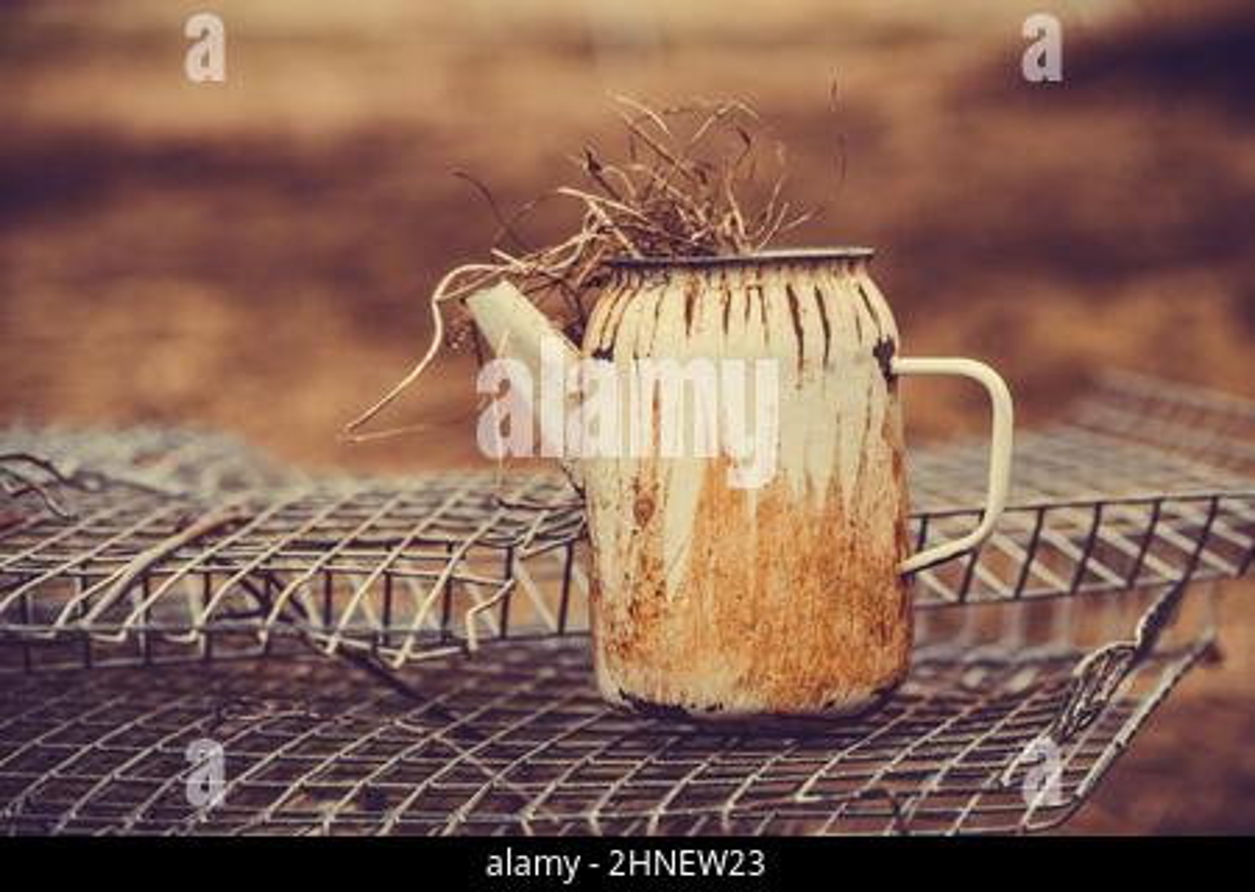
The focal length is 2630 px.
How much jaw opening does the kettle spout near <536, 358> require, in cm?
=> 2.8cm
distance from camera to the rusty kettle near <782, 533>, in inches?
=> 37.1in
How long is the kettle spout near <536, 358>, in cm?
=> 8.2cm
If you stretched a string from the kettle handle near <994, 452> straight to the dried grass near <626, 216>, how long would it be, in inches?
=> 6.6in
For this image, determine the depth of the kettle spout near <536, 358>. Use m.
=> 0.979m
